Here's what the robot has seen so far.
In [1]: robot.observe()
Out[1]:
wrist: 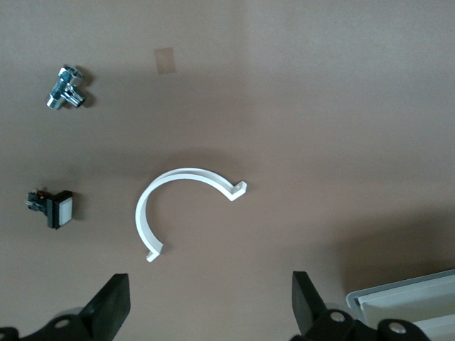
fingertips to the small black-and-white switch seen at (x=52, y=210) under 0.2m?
No
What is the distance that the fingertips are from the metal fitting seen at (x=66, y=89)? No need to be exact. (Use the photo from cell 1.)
~0.31m
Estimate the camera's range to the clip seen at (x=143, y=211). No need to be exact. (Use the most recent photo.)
~0.41m
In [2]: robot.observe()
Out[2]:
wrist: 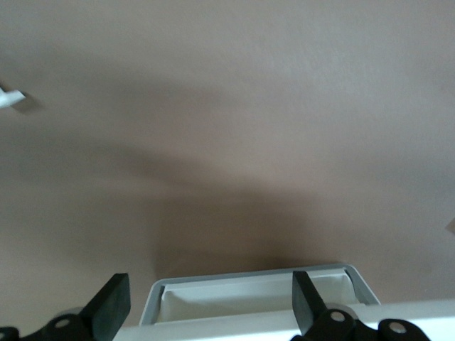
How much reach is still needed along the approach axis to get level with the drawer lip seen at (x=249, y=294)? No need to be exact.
~0.20m
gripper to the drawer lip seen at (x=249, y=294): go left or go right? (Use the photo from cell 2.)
Right
